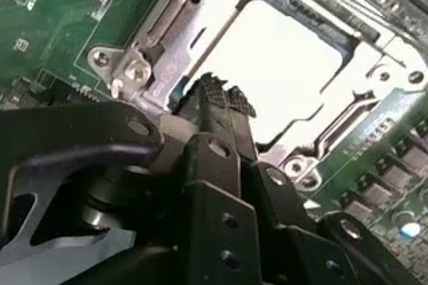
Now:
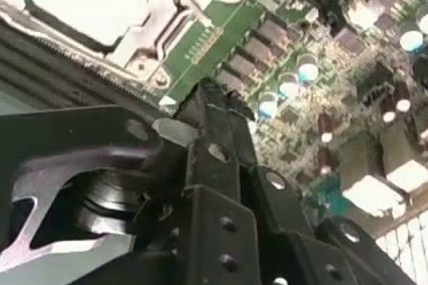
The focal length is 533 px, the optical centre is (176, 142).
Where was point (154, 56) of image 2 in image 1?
[314, 154]
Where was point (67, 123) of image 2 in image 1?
on the gripper
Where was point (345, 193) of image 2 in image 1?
out of view
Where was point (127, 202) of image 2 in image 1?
moved
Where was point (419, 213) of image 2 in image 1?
out of view
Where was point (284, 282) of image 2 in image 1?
on the gripper
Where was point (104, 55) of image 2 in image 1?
hidden
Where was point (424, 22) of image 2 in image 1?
out of view
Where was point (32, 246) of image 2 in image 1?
on the gripper
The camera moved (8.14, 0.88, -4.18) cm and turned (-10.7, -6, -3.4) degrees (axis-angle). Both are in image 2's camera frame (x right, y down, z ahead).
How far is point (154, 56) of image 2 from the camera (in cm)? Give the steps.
Same point in image 1: (314, 154)
Lens distortion: small
With the camera's turn undone = (314, 154) rotated by (10.7, 6, 3.4) degrees = (380, 63)
Shift in x = 380 - 154 = 226 px
Pixels from centre = 380 - 176 = 204 px
Depth = (focal length * move right - pixels from centre * move ahead) / shift = (533 * 8.14 - 204 * (-4.18)) / 226 = (4338.62 - (-852.72)) / 226 = 5191.34 / 226 = 23.0 cm
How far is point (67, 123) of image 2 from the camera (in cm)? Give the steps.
Same point in image 1: it moves with the camera, so can't triangulate
Depth by eye: about 10.0 cm
